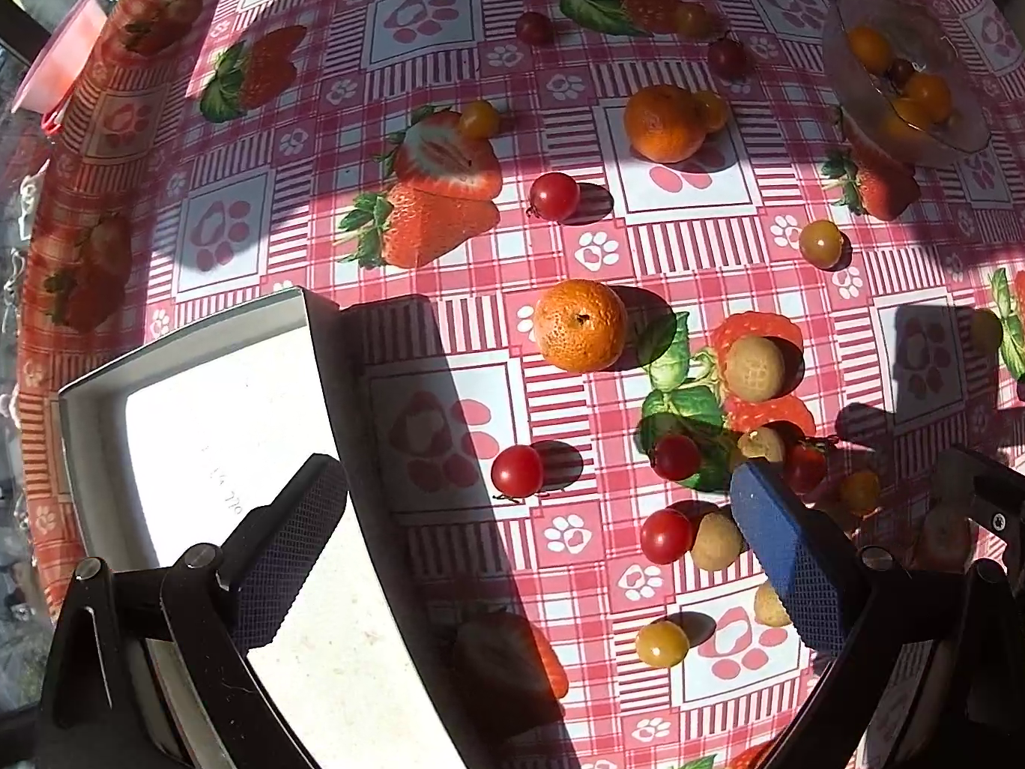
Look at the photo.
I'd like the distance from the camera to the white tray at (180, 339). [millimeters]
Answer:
Approx. 173 millimeters.
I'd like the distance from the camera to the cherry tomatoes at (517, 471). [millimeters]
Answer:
Approx. 173 millimeters.
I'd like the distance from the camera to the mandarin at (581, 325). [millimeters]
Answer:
Approx. 168 millimeters.
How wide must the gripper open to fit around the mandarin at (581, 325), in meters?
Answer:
Approx. 0.036 meters.
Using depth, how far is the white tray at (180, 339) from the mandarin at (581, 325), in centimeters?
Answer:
Approx. 18.6 centimeters.
